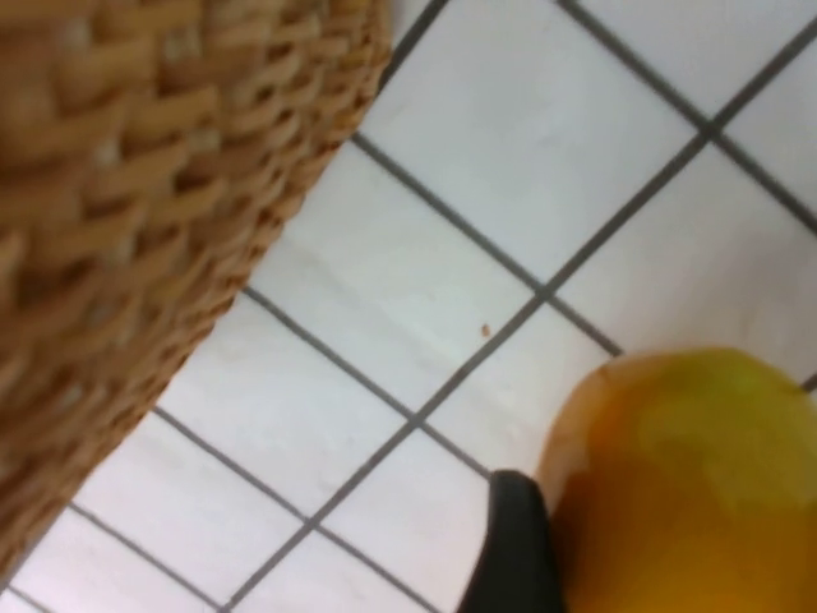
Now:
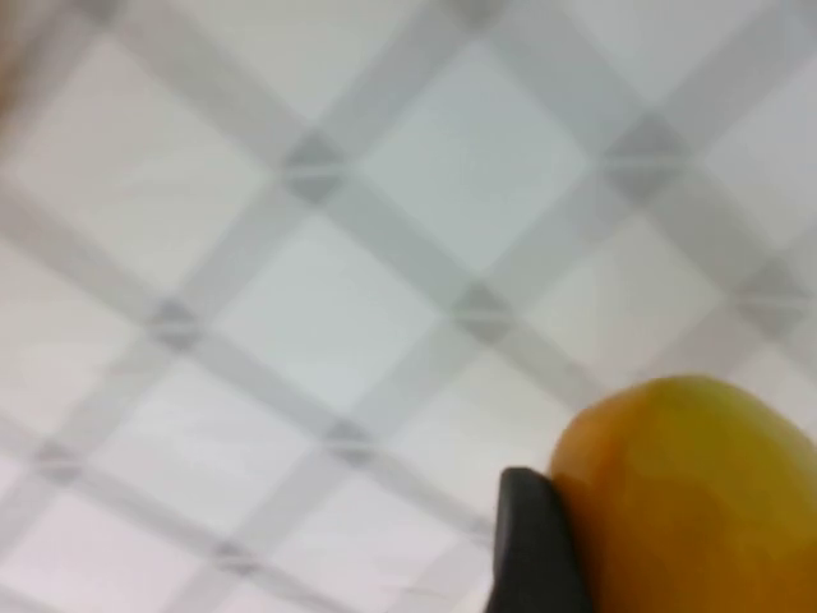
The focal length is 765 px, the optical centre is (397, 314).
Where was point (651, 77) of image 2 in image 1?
out of view
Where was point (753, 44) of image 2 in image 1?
out of view
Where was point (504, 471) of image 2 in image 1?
on the gripper
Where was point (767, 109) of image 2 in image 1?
out of view
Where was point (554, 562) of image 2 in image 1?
on the gripper
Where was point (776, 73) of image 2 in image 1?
out of view
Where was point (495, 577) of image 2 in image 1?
on the gripper
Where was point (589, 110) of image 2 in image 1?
out of view
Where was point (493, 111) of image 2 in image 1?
out of view
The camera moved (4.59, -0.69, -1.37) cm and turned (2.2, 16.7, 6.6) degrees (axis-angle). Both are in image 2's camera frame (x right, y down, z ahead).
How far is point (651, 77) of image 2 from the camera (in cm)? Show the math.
In image 1: out of view, so can't triangulate
Depth ≈ 13.7 cm
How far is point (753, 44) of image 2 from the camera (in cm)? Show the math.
In image 1: out of view, so can't triangulate
Depth ≈ 13.7 cm
